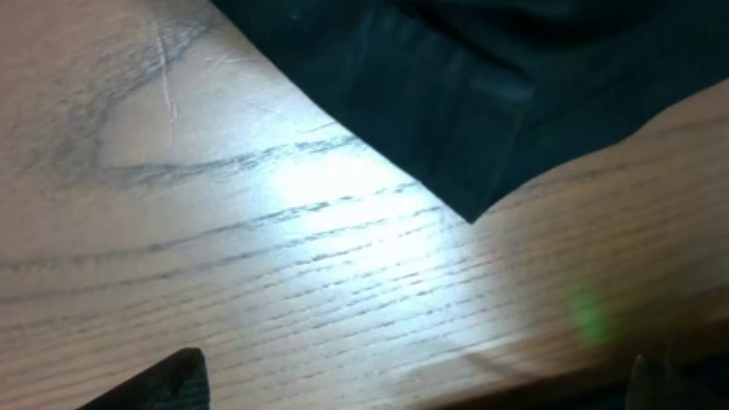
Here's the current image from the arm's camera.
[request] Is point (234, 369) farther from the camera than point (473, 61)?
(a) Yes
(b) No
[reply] (a) Yes
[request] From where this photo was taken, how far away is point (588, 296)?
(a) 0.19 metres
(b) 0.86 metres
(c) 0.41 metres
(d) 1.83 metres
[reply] (a) 0.19 metres
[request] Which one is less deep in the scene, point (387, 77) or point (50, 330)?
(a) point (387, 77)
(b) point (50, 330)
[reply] (a) point (387, 77)
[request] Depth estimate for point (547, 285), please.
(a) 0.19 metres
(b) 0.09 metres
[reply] (a) 0.19 metres
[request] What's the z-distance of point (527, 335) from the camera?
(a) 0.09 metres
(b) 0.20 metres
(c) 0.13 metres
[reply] (b) 0.20 metres
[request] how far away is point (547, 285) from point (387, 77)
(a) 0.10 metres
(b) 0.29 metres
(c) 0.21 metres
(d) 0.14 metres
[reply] (a) 0.10 metres
